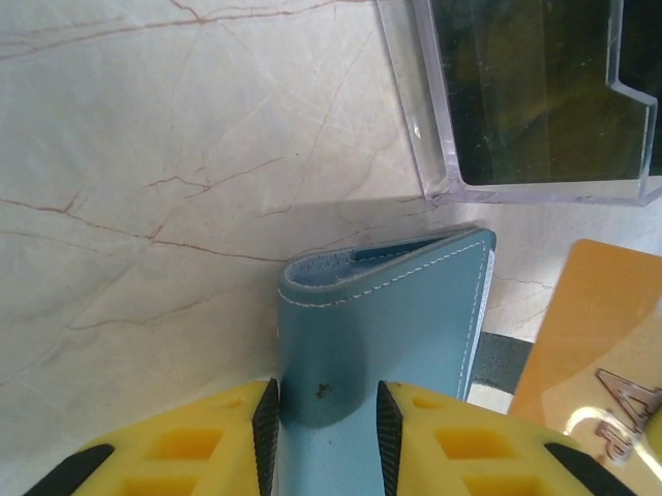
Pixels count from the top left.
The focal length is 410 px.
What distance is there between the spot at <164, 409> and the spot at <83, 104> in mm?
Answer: ~65 millimetres
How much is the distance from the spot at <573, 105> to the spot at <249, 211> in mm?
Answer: ~69 millimetres
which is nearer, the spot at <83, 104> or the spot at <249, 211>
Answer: The spot at <83, 104>
